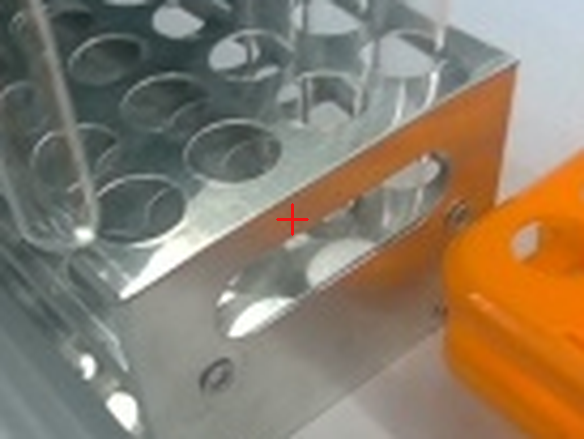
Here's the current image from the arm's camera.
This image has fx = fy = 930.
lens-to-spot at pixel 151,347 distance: 17.2 cm
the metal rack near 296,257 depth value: 19.8 cm
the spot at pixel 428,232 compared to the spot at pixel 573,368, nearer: the spot at pixel 573,368
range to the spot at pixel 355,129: 18.9 cm
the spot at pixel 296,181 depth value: 17.9 cm
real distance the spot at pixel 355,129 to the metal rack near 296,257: 2.9 cm
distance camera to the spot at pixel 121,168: 18.4 cm
